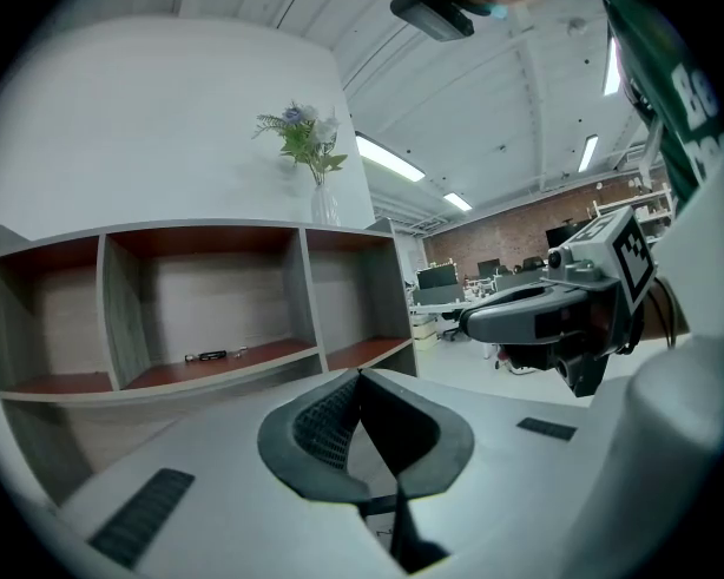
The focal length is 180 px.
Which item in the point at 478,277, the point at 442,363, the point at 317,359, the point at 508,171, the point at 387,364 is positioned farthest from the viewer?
the point at 478,277

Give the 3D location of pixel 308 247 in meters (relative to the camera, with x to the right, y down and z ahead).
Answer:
(-0.128, -0.102, 0.409)

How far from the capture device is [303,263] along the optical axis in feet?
0.966

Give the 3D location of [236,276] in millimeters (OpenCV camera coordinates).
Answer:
(-263, -26, 327)

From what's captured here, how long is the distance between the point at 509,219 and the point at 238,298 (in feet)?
19.529

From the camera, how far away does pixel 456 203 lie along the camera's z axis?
10.912 feet

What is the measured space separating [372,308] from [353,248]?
0.194 m

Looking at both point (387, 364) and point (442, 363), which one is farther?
point (442, 363)

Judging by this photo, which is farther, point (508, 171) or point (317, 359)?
point (508, 171)

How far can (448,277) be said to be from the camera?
2.487 meters

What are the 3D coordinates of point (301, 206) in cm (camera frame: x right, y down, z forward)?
(-16.8, -22.8, 45.0)

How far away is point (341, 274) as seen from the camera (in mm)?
498

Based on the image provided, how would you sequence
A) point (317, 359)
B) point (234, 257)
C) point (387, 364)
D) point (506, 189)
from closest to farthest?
1. point (317, 359)
2. point (234, 257)
3. point (387, 364)
4. point (506, 189)

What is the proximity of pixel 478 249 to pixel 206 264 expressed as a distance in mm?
5833

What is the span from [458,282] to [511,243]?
3.383 meters

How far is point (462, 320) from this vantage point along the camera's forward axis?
14.6 centimetres

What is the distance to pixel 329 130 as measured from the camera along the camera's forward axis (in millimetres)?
313

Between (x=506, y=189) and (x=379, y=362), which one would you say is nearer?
(x=379, y=362)

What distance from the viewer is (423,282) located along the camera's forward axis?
2846 millimetres

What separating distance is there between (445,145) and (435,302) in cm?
241.1

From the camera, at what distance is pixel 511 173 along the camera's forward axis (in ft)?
8.990

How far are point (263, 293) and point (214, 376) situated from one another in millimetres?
209

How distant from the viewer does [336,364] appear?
360 millimetres
